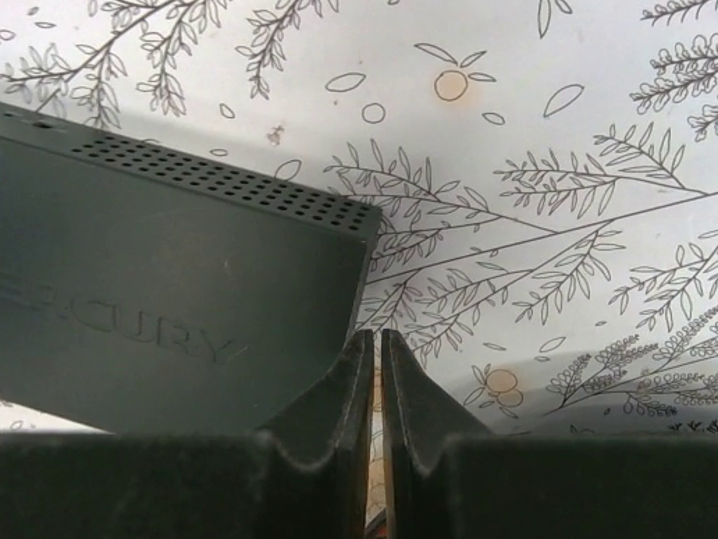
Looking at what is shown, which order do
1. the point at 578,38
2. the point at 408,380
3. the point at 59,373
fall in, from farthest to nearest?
the point at 59,373, the point at 578,38, the point at 408,380

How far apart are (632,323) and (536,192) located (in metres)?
0.052

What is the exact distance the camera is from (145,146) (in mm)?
166

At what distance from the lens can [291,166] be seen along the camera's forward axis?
0.537ft

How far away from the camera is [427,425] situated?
84 millimetres

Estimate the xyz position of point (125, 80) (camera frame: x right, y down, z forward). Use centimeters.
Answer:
(-6.8, -5.5, 16.3)

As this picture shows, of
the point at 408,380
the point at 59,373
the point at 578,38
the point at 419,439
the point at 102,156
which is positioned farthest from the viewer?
the point at 59,373

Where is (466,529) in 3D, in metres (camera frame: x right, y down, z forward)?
(0.006, 0.015, 0.030)

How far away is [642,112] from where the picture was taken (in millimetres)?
137

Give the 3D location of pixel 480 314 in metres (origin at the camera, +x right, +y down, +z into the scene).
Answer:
(0.039, 0.014, 0.172)

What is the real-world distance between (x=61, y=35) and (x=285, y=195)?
8.1cm

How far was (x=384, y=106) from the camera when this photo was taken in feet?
0.494

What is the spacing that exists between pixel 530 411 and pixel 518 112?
101 millimetres

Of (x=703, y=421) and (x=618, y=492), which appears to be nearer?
(x=618, y=492)

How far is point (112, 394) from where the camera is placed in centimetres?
18.6

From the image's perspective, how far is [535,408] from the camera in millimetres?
183

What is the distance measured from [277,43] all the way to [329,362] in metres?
0.090

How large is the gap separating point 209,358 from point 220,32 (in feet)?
0.309

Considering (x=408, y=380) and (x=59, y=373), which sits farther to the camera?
(x=59, y=373)

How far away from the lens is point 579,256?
0.157 m

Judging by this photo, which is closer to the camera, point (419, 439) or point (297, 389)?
point (419, 439)

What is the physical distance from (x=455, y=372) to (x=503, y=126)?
83 mm

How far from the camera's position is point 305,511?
1.80 inches
